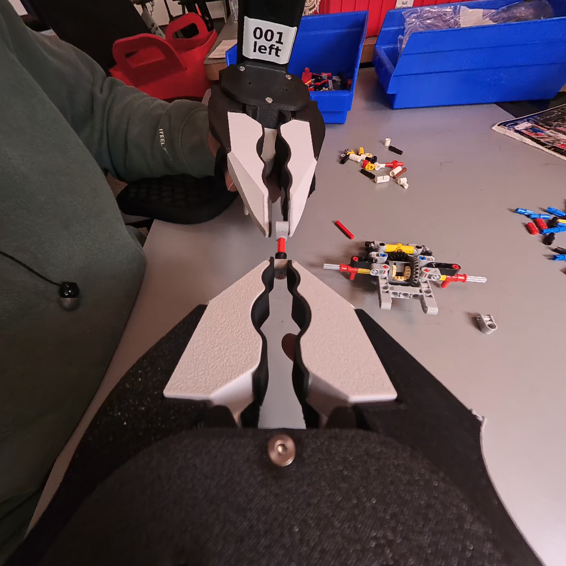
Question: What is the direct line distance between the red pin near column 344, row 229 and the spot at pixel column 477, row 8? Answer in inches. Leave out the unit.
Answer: 23.5

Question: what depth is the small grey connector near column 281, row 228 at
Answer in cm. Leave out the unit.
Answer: 15.5

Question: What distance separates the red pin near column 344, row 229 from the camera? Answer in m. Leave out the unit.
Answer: 0.263

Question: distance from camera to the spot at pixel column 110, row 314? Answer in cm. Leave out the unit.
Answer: 20.7

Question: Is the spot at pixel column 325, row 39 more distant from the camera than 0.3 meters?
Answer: Yes.

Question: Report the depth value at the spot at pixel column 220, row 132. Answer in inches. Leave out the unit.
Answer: 6.6

